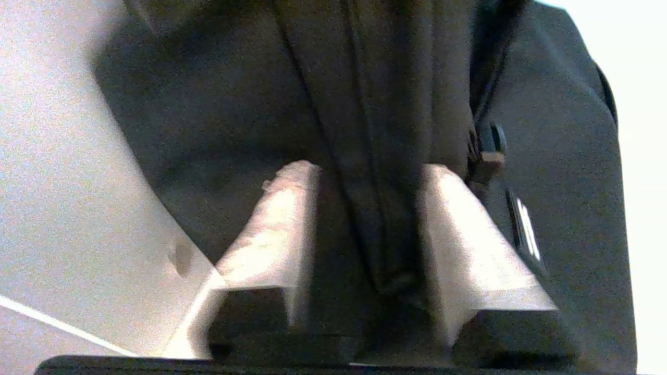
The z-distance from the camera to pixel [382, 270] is 10.3 cm.
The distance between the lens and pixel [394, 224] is 9.5 cm.
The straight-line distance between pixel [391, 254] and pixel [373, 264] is 0.6 cm.
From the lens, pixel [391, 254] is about 10.0 cm away.
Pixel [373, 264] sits 10.2 cm from the camera.
